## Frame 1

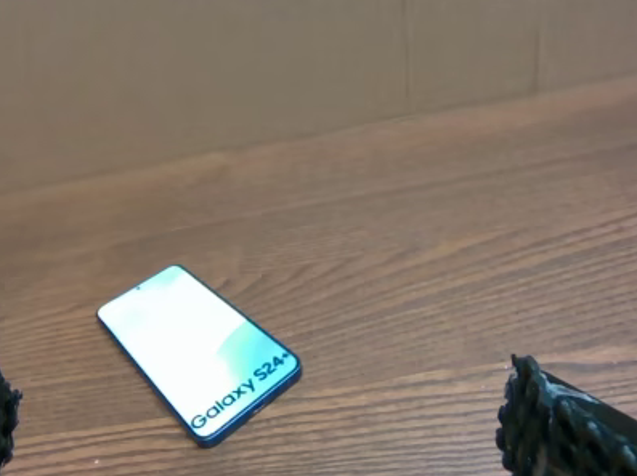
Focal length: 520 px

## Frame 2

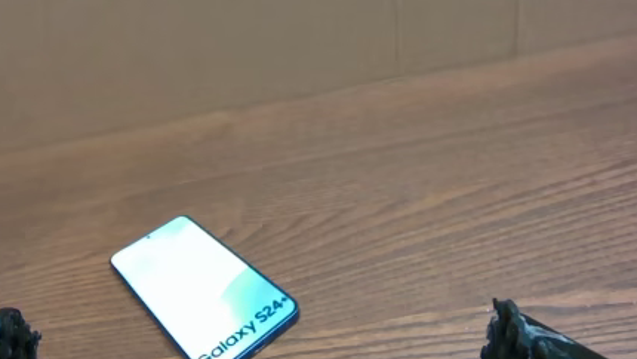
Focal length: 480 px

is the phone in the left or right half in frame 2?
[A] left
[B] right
A
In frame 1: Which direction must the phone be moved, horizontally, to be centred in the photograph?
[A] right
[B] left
A
